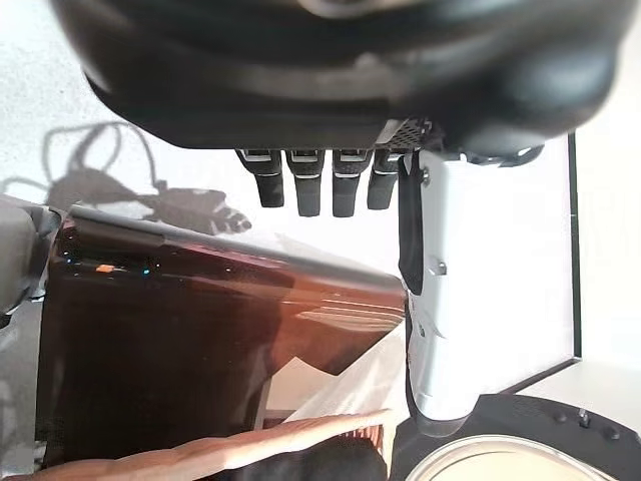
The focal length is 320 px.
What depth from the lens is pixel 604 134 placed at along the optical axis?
1339 millimetres

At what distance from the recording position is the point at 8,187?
410mm

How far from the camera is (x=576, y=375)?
124.5 centimetres

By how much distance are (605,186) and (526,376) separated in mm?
839

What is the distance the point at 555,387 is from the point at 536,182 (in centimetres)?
77.7

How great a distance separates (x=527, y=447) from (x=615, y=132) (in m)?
1.48

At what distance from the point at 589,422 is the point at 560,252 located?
1.23m

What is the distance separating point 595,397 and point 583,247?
2.045 ft

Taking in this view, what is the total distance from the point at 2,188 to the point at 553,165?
1.70m

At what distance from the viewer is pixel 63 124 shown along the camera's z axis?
44.3 cm

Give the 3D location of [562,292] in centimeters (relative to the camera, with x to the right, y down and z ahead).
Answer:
(101.2, 25.0, 139.8)

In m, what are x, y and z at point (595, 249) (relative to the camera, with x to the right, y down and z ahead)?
(1.124, 0.061, 1.358)

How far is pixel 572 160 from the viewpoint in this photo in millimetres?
1441

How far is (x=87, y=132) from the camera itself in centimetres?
45.9

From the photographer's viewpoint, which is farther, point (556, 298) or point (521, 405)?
point (556, 298)

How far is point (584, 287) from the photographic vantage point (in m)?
1.40

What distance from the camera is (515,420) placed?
1.402 feet

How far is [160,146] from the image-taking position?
20.32 inches

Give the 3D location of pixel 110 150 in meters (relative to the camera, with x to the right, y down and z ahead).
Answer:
(-0.321, -0.123, 0.475)

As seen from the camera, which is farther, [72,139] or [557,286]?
[557,286]

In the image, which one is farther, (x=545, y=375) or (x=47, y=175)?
(x=545, y=375)
